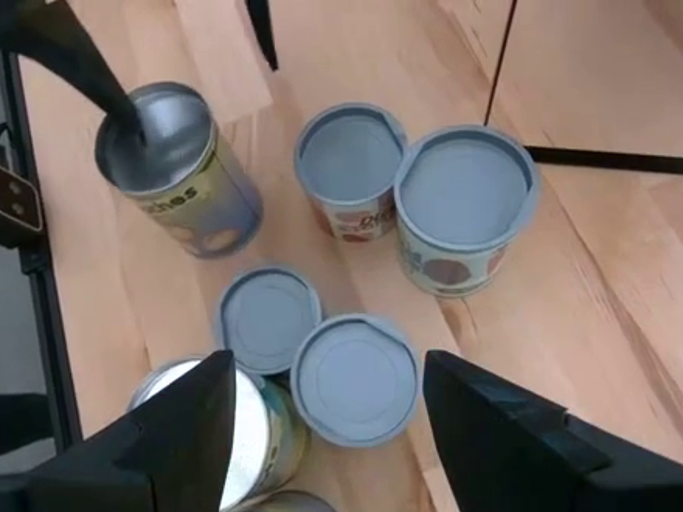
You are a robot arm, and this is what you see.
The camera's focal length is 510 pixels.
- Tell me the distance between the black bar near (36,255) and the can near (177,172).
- 18.0 cm
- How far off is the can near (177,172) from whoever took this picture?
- 25.2 cm
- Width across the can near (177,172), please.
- 5.7 cm
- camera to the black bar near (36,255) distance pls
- 37.0 cm
